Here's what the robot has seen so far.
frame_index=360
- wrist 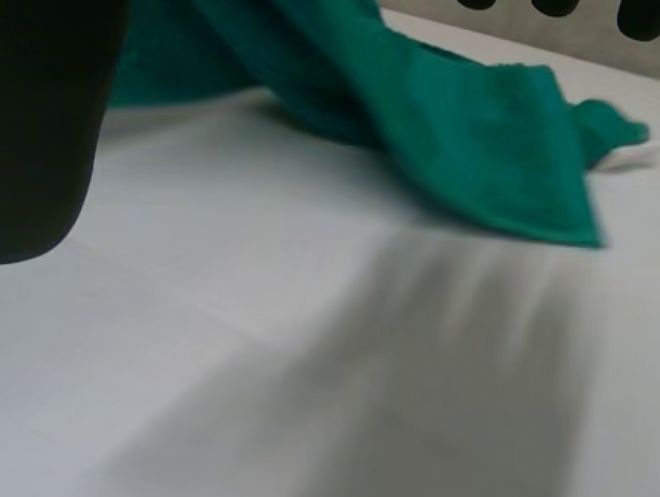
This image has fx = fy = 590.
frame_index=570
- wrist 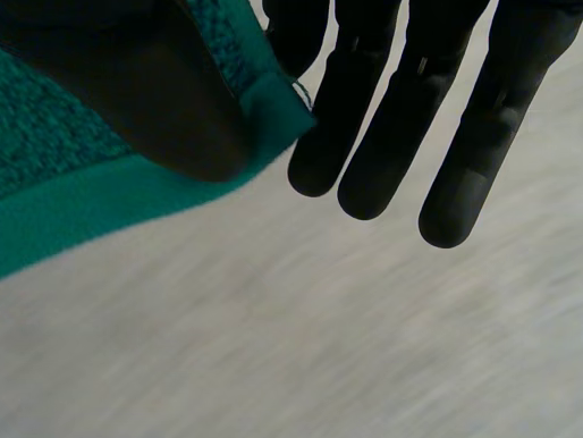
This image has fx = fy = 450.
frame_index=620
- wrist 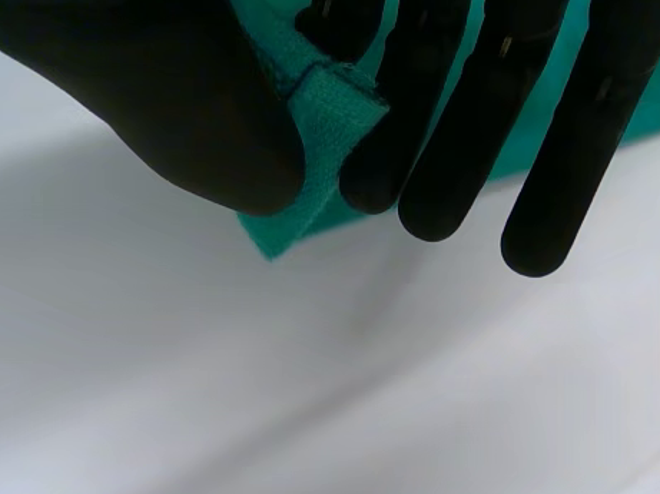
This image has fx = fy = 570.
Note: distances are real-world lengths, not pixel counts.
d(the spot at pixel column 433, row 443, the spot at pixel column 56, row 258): 206 mm
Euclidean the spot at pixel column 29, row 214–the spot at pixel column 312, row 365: 147 mm
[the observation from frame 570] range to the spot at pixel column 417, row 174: 608 mm
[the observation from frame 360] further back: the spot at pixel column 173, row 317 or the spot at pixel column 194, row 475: The spot at pixel column 173, row 317
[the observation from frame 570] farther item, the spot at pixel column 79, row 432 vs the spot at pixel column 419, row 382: The spot at pixel column 419, row 382
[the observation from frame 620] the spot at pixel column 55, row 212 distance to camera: 258 mm
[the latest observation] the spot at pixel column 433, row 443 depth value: 295 mm
